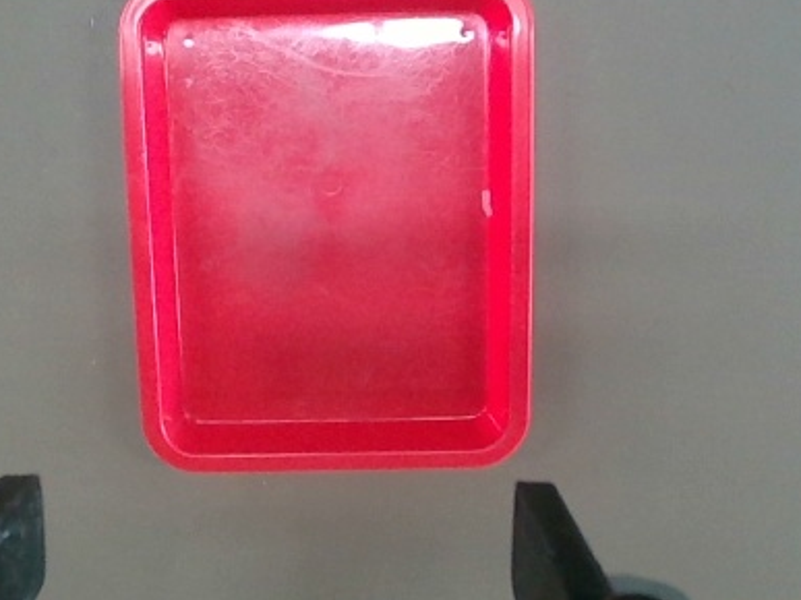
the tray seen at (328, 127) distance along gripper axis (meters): 0.40
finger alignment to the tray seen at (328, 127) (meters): 0.01 to the right / 0.07 up
